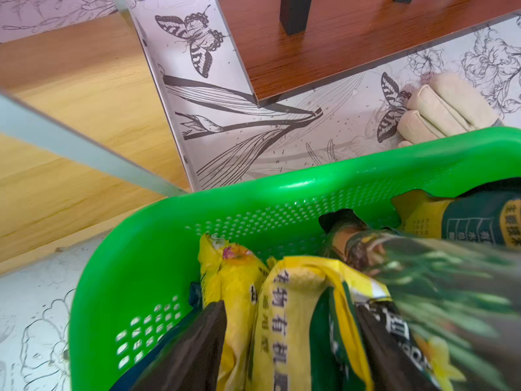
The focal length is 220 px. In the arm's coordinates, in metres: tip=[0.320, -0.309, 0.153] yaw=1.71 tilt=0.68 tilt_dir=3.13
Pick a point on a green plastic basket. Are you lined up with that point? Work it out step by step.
Green plastic basket: at (140, 272)
Going straight down, the gripper lands at: (272, 272)
Gap right in the image ≈ -0.094 m
Gap up in the image ≈ 0.010 m
Image right, in the arm's axes = (cos(yaw), sin(yaw)) = (cos(1.71), sin(1.71)) = (-0.139, 0.990)
Image up, in the arm's axes = (-sin(yaw), cos(yaw)) = (-0.990, -0.139)
Move = gap right × image right + gap up × image up = -0.094 × (-0.139, 0.990) + 0.010 × (-0.990, -0.139) = (0.003, -0.094) m
Goal = tip + move = (0.320, -0.309) + (0.003, -0.094) = (0.323, -0.403) m
Distance to move = √(0.003² + (-0.094)²) = 0.094 m
Lined up (within 0.02 m)? 0.094 ≥ 0.02, so no
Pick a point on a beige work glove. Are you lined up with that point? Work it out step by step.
Beige work glove: at (448, 109)
Going straight down, the gripper lands at: (272, 272)
Gap right in the image ≈ 0.214 m
Gap up in the image ≈ 0.177 m
Image right, in the arm's axes = (cos(yaw), sin(yaw)) = (cos(1.71), sin(1.71)) = (-0.139, 0.990)
Image up, in the arm's axes = (-sin(yaw), cos(yaw)) = (-0.990, -0.139)
Move = gap right × image right + gap up × image up = 0.214 × (-0.139, 0.990) + 0.177 × (-0.990, -0.139) = (-0.205, 0.187) m
Goal = tip + move = (0.320, -0.309) + (-0.205, 0.187) = (0.115, -0.122) m
Distance to move = √((-0.205)² + 0.187²) = 0.277 m
Lined up (within 0.02 m)? 0.277 ≥ 0.02, so no
